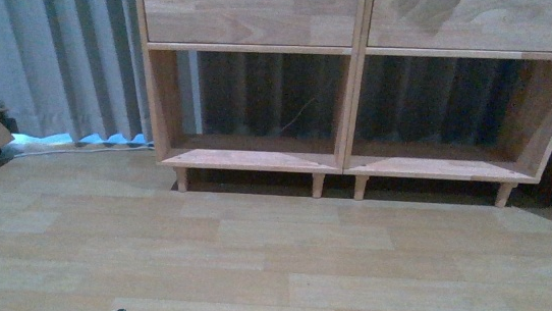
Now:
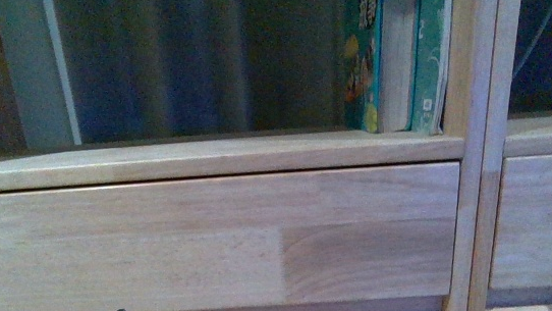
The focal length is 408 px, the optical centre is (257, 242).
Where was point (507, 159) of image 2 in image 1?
out of view
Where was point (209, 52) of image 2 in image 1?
out of view
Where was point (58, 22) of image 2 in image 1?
out of view
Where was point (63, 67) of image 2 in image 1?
out of view
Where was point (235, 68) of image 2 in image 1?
out of view
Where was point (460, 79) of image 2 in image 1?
out of view
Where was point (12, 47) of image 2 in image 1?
out of view
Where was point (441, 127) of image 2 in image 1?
out of view
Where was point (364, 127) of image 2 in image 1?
out of view
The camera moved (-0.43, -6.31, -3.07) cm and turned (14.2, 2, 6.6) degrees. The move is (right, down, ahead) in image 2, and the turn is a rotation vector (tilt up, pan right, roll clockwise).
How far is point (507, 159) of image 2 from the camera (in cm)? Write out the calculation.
Match in image 1: out of view, so can't triangulate
Depth by eye ≈ 36.4 cm
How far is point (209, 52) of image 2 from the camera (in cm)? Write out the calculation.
Match in image 1: out of view, so can't triangulate
Depth by eye ≈ 68.7 cm
